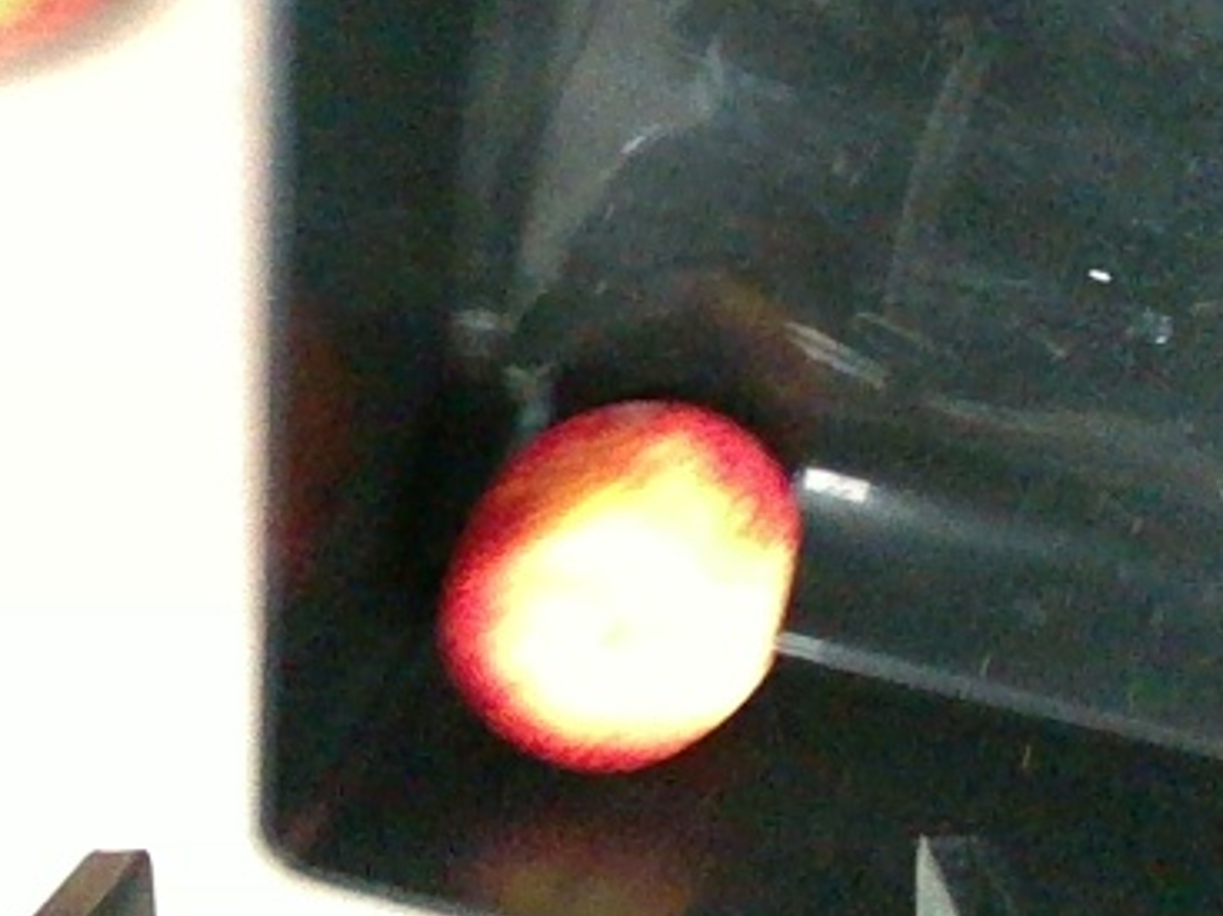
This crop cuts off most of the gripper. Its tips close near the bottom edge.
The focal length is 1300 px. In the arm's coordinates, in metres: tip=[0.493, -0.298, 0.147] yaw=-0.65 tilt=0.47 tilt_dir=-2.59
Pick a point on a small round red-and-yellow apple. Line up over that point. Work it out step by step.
Small round red-and-yellow apple: at (618, 624)
Going straight down, the gripper lands at: (702, 305)
Gap right in the picture ≈ -0.009 m
Gap up in the picture ≈ -0.041 m
Picture right, in the arm's axes = (cos(yaw), sin(yaw)) = (cos(-0.65), sin(-0.65)) = (0.796, -0.605)
Picture up, in the arm's axes = (-sin(yaw), cos(yaw)) = (0.605, 0.796)
Move = gap right · picture right + gap up · picture up = -0.009 · (0.796, -0.605) + (-0.041) · (0.605, 0.796) = (-0.032, -0.027) m
New position = tip + move = (0.493, -0.298) + (-0.032, -0.027) = (0.461, -0.325) m
Length of the move = √((-0.032)² + (-0.027)²) = 0.042 m
Lined up before moving (within 0.02 m)? 0.042 ≥ 0.02, so no
